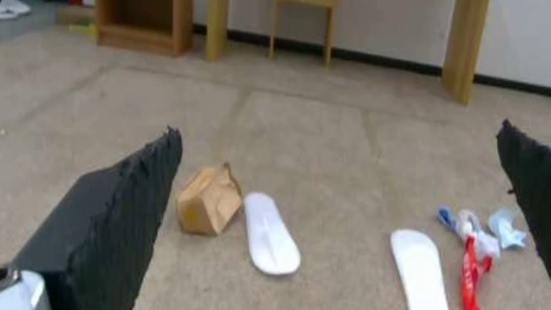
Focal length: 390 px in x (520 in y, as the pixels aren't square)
width (the brown paper bag) (mm): 164
point-to-point distance the brown paper bag near (x=210, y=199)–the white slipper near (x=418, y=261) (mm): 490
